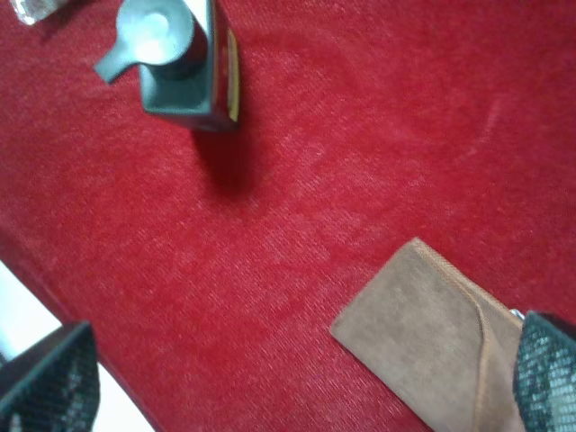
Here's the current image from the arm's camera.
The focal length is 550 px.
**Depth estimate for point (x=502, y=148), please. Tell me briefly.**
0.353 metres.

**Distance of point (x=3, y=166) relative to point (x=502, y=148)? Tell me briefly.**
Somewhere around 0.328 metres.

**camera to point (x=503, y=346) distance pls
Tell me briefly.**
Around 0.338 metres.

**From where this photo was taken, how far away is point (x=3, y=166)? Tell me briefly.**
Close to 0.370 metres.

